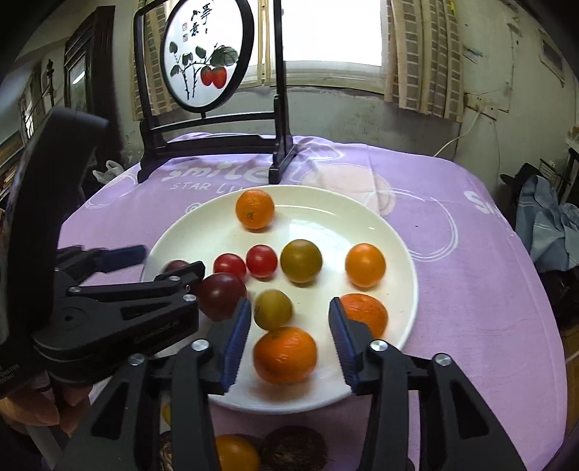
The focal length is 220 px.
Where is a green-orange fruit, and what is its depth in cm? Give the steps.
Pixel: (301, 261)
Endpoints: (289, 280), (312, 242)
Size in the image = √((312 - 289)² + (280 - 242)²) = 44 px
Physical size ≈ 3.9 cm
Depth = focal length × physical size / size in the image = 220 × 3.9 / 44 = 19.5 cm
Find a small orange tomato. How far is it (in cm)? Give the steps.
Pixel: (364, 265)
Endpoints: (345, 272), (385, 259)
Size in the image = √((385 - 345)² + (272 - 259)²) = 42 px
Physical size ≈ 3.7 cm
Depth = focal length × physical size / size in the image = 220 × 3.7 / 42 = 19.4 cm
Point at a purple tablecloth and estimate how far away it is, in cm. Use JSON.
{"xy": [452, 290], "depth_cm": 18.4}
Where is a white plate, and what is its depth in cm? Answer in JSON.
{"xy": [394, 254], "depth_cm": 20.1}
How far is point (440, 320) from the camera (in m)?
0.164
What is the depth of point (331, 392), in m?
0.113
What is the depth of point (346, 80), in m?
0.734
